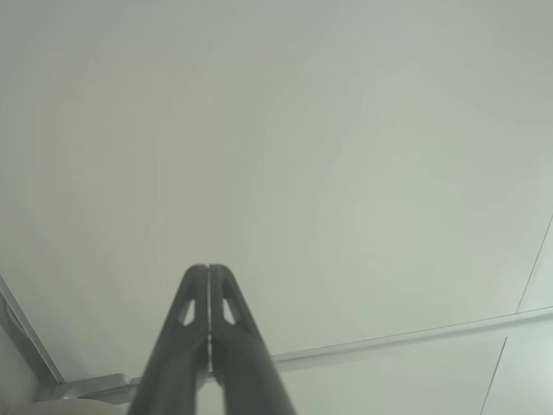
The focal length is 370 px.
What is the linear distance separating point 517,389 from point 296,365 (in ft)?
2.25

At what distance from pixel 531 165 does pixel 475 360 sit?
1.824 ft

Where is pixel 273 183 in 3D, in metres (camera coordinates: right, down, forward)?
(-0.005, -0.044, 0.716)

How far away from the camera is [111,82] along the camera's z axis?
57.5 centimetres

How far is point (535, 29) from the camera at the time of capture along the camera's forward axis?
68.5 cm

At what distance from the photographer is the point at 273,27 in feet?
1.96

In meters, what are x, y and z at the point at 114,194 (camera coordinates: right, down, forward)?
(-0.294, -0.026, 0.657)

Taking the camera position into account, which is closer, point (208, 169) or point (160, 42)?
point (160, 42)

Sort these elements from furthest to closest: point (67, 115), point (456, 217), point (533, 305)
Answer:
point (533, 305), point (456, 217), point (67, 115)

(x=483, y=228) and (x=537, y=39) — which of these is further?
(x=483, y=228)

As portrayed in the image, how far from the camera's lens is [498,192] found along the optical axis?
81.6 centimetres

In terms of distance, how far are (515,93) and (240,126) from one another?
0.48 m

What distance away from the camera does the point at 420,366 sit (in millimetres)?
1032

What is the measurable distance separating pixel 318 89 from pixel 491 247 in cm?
53.9

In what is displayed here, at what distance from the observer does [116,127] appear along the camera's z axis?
605 mm

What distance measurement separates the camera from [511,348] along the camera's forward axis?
1.04 metres

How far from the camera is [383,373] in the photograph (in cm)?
102.2

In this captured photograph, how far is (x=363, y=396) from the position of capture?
105.3cm

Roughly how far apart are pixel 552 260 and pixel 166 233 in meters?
0.88

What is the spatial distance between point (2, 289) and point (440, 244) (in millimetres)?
941

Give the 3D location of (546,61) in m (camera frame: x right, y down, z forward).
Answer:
(0.450, -0.243, 0.712)

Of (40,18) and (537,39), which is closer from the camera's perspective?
(40,18)

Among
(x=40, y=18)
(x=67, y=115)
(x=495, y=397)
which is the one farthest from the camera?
(x=495, y=397)
